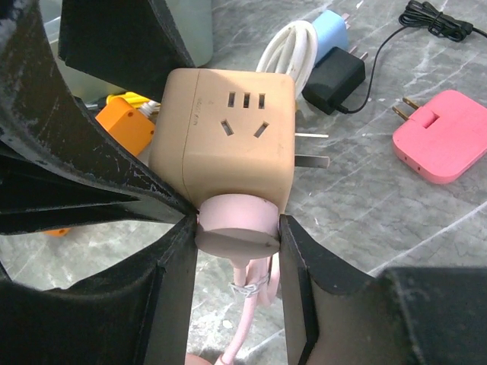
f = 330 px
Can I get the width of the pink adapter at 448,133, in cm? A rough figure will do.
~7 centimeters
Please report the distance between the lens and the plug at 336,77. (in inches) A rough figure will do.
~11 inches
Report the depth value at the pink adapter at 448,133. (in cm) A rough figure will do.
~24 centimeters
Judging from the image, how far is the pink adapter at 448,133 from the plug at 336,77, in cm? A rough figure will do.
~10 centimeters
